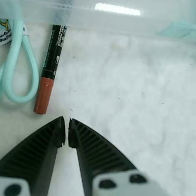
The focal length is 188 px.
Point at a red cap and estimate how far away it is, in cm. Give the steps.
Pixel: (44, 95)
Edges: (39, 113), (47, 78)
Span in pixels = sqrt((47 - 39)**2 + (113 - 78)**2) = 36 px
Real span ~ 2.9 cm
Depth = focal length * real span / span in pixels = 188 * 2.9 / 36 = 15.1 cm
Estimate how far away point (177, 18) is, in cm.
17.7
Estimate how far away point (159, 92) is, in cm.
17.6
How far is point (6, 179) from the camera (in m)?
0.07
